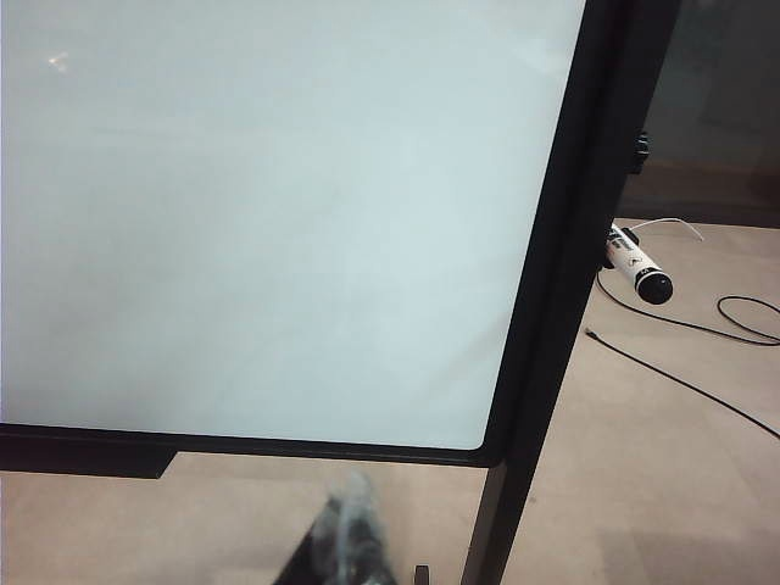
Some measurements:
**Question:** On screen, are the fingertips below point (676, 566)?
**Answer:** No.

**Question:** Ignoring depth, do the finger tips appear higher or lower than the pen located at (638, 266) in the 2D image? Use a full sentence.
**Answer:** The finger tips are lower in the 2D image.

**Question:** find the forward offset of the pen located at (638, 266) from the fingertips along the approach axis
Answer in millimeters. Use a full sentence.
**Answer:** Looking down the gripper's axis, the fingertips are behind the pen located at (638, 266) by 175 mm.

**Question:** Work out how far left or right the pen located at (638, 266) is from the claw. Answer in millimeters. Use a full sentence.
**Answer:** The left/right gap between the gripper fingers and the pen located at (638, 266) measures 121 mm to the right.

